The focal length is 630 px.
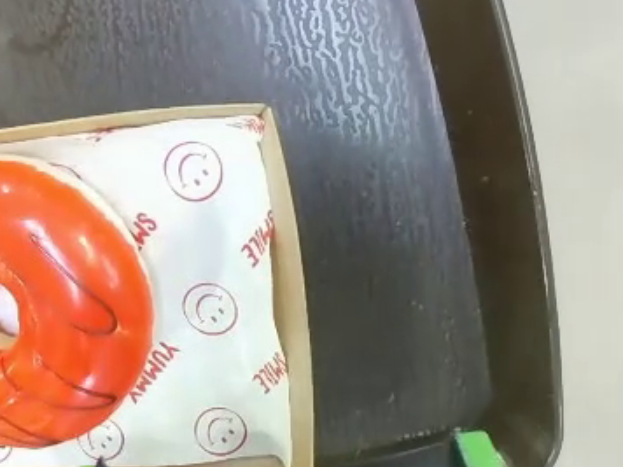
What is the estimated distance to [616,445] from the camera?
18.88 inches

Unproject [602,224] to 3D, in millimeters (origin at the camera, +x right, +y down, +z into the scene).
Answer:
(214, -9, 433)

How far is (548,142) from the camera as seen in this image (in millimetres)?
415

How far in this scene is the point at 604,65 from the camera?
40.6 cm

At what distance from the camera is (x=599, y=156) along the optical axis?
0.421 metres

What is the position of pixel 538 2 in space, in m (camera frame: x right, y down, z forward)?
(0.156, -0.156, 0.393)

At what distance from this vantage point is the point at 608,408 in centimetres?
47.0

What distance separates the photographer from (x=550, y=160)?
418mm

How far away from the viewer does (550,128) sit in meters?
0.413

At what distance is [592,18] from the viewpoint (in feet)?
1.306

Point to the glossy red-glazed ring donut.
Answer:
(7, 301)
